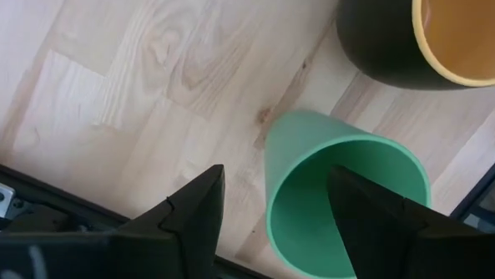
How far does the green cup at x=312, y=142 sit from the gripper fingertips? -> Distance is 3.8 cm.
